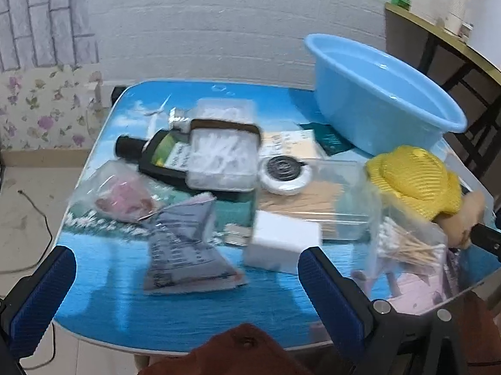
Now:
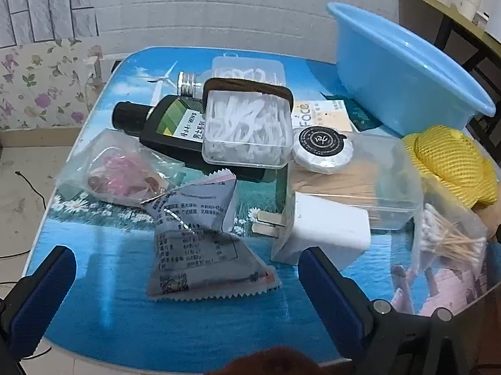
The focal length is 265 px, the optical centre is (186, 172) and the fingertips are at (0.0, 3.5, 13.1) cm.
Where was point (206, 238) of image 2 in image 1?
[188, 246]
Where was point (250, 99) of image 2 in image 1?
[226, 135]
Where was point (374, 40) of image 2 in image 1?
[342, 73]
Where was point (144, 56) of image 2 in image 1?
[141, 90]
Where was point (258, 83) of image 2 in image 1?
[232, 122]
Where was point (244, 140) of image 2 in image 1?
[220, 170]
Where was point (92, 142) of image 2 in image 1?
[98, 170]
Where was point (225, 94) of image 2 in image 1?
[205, 132]
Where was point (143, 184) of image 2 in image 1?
[140, 205]
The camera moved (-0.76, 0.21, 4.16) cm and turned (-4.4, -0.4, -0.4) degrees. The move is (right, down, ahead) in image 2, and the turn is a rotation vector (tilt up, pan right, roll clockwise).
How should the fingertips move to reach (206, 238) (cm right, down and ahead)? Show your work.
Same point in image 1: (188, 246)
Lens distortion: small
With the camera's turn undone = (188, 246) rotated by (4.4, 0.4, 0.4) degrees = (189, 225)
Shift in x = 189 - 206 = -17 px
Pixels from centre = 189 - 186 = 3 px
Depth = (focal length × move right - pixels from centre × move ahead) / shift = (265 × (-0.76) - 3 × 4.16) / (-17) = (-201.4 - 12.48) / (-17) = -213.88 / (-17) = 12.6 cm
Right of the camera ≈ 1.0 cm
Down from the camera ≈ 3.3 cm
From the fingertips = (right, down, depth) - fingertips = (1.0, 3.3, 12.6) - (0.0, 3.5, 13.1) = (1.0, -0.2, -0.5) cm
Between the fingers? yes
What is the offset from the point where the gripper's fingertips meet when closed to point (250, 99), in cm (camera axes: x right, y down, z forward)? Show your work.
Same point in image 1: (226, 135)
Lens distortion: too large to triangulate
Depth ≈ 15.4 cm
Right of the camera ≈ 3.9 cm
Down from the camera ≈ -4.5 cm
From the fingertips = (right, down, depth) - fingertips = (3.9, -4.5, 15.4) - (0.0, 3.5, 13.1) = (3.9, -8.0, 2.3) cm
Between the fingers? no
